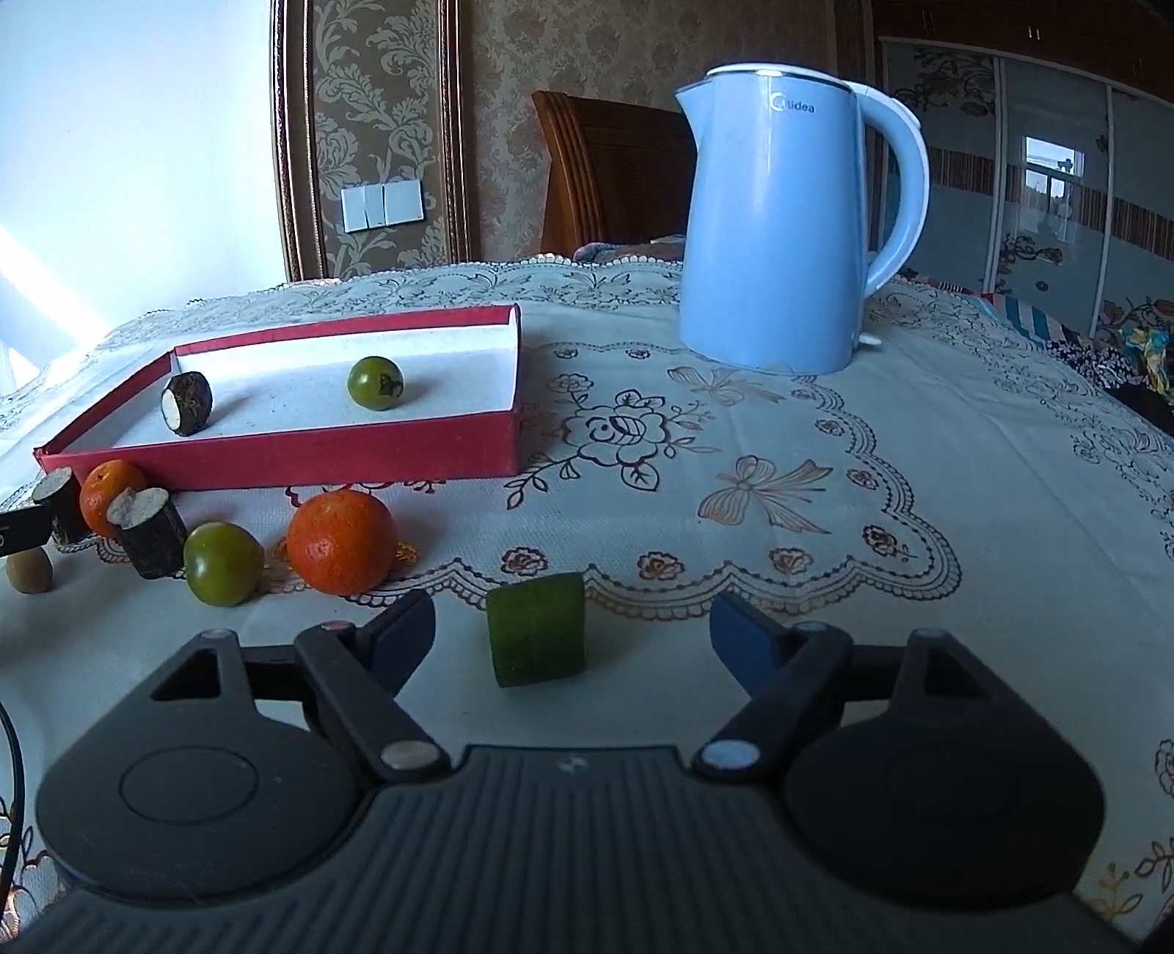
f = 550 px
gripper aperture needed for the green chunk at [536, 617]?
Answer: I'd estimate 1.1 inches.
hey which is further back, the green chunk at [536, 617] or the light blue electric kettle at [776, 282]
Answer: The light blue electric kettle is further.
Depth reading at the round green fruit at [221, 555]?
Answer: That's 6.8 inches.
